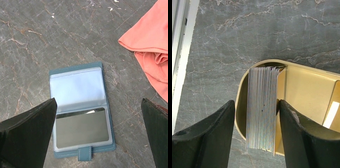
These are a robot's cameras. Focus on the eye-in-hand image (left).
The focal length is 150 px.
<question>Looking at this photo, what's the depth of the teal-blue card holder @ column 76, row 87?</question>
<answer>0.269 meters.</answer>
<question>For alignment with the teal-blue card holder @ column 76, row 87, what lateral step should the arm take?</question>
<answer>Close to 0.040 meters left.</answer>
